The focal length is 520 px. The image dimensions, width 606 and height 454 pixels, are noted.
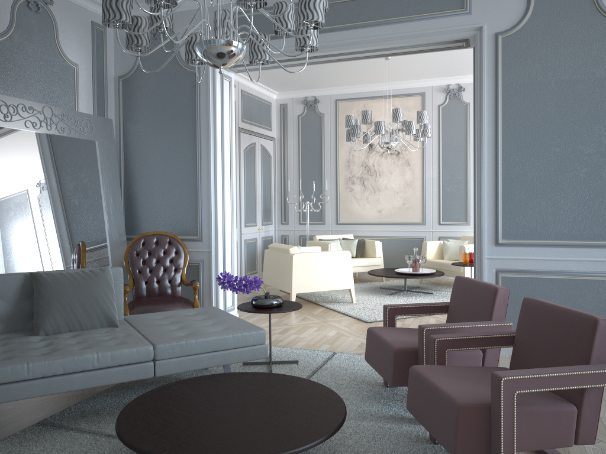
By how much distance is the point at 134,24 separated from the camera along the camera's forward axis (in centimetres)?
246

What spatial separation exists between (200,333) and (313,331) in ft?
5.60

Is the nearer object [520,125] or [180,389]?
[180,389]

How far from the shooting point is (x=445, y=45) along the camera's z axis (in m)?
3.83

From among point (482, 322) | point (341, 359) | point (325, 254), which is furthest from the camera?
point (325, 254)

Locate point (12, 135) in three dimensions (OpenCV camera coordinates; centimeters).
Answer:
(-197, -56, 357)

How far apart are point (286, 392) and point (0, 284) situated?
167 cm

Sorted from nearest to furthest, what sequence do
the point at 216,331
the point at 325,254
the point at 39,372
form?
1. the point at 39,372
2. the point at 216,331
3. the point at 325,254

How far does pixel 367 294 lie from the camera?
5954mm

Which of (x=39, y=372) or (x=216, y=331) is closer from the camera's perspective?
(x=39, y=372)

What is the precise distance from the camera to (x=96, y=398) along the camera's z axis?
9.19ft

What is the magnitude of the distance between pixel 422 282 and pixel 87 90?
15.1 ft

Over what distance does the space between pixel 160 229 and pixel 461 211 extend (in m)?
4.29

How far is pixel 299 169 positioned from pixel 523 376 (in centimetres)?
638

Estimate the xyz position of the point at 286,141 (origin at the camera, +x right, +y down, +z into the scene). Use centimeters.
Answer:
(-26, -116, 797)

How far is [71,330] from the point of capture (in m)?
2.76

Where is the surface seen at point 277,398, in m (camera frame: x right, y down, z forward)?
(-0.11, 0.74, 2.15)

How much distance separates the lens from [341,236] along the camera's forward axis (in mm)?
7288

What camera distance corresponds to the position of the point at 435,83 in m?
7.20

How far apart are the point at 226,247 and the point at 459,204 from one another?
12.8 feet

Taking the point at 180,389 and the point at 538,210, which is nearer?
the point at 180,389

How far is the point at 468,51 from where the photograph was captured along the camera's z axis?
5880mm

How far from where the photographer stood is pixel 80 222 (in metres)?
4.05
